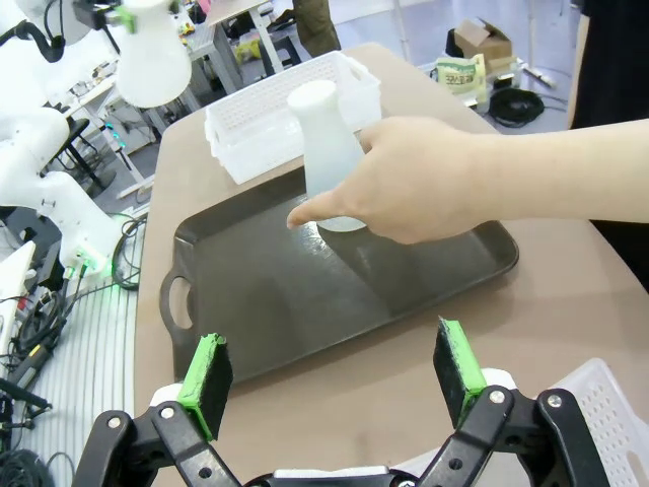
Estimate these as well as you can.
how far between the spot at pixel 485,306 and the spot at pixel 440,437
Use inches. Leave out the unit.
5.4
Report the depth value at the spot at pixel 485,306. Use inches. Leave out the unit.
13.6
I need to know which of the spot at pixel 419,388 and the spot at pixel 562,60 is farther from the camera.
spot at pixel 562,60
